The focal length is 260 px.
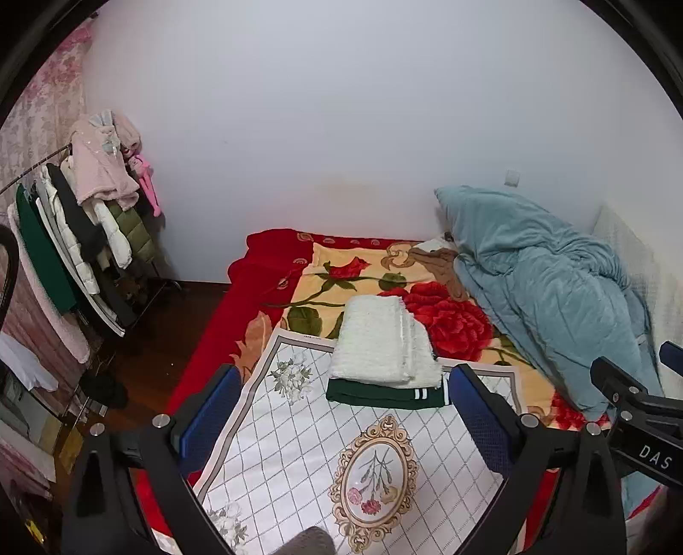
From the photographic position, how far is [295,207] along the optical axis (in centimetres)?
124.3

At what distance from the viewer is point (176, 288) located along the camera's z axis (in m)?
1.732

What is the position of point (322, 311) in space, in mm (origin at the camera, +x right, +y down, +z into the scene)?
(-71, 80, 933)

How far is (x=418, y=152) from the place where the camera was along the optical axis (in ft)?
3.243

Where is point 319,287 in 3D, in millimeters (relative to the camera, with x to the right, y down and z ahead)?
(-89, -9, 1033)

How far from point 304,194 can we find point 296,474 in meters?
1.136

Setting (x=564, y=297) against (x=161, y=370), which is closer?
(x=564, y=297)

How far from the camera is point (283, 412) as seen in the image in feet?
2.141

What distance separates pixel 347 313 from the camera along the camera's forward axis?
752 millimetres

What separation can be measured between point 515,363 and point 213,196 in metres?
1.584

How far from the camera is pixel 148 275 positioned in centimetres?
167.1

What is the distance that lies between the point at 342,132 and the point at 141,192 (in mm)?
1195

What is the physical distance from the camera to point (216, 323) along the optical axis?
2.897ft

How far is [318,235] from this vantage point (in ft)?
4.343

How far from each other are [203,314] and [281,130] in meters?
1.221

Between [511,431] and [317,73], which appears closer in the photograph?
[511,431]

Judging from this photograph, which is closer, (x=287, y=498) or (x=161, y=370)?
(x=287, y=498)
